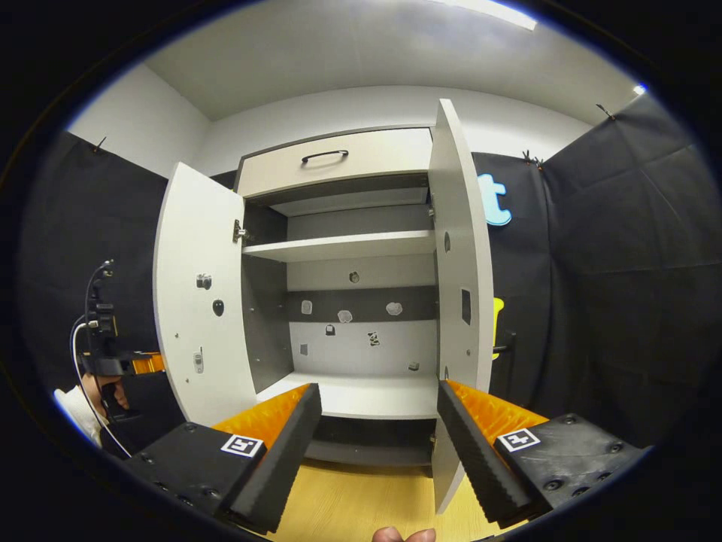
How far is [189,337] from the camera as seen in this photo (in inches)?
14.46

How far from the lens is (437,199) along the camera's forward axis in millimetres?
416

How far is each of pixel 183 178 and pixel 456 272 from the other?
0.53 metres

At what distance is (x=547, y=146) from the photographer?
0.97 metres

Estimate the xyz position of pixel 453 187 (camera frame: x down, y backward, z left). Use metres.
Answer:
(-0.120, -0.271, -0.115)

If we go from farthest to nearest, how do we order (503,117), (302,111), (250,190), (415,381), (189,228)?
(302,111), (503,117), (415,381), (250,190), (189,228)

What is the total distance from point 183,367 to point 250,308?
29.3 centimetres

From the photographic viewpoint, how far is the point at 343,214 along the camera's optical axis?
825mm

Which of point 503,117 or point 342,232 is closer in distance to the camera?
point 342,232

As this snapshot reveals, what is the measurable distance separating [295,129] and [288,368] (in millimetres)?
1569

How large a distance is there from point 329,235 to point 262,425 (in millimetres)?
777

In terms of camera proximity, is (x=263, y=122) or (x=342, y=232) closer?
(x=342, y=232)

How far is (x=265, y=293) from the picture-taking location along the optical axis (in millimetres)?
693

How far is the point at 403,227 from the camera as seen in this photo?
791 millimetres

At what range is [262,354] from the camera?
0.64m

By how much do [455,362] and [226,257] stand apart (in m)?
0.53

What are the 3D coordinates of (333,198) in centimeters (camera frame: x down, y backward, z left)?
(-23.6, -66.3, 8.0)

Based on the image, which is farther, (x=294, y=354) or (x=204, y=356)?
(x=294, y=354)

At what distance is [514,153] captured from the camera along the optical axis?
98.3 centimetres

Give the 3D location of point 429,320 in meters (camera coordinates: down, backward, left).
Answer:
(0.188, -0.774, -0.228)

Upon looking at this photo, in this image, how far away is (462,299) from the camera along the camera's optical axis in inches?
10.58

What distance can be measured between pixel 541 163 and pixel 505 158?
231mm

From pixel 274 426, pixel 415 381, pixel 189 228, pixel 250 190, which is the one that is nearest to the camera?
pixel 274 426
